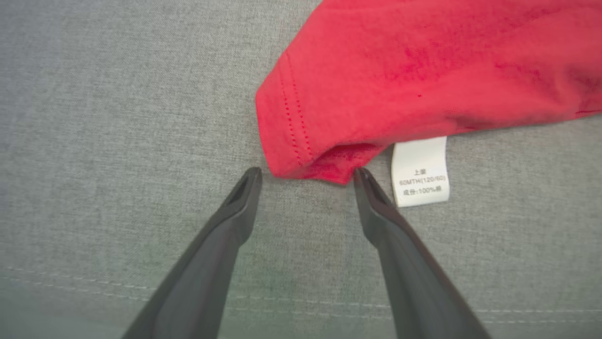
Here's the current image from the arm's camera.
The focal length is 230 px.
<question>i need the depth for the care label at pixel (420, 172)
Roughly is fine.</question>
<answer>Around 11 cm.</answer>
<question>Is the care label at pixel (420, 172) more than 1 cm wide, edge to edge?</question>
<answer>Yes.</answer>
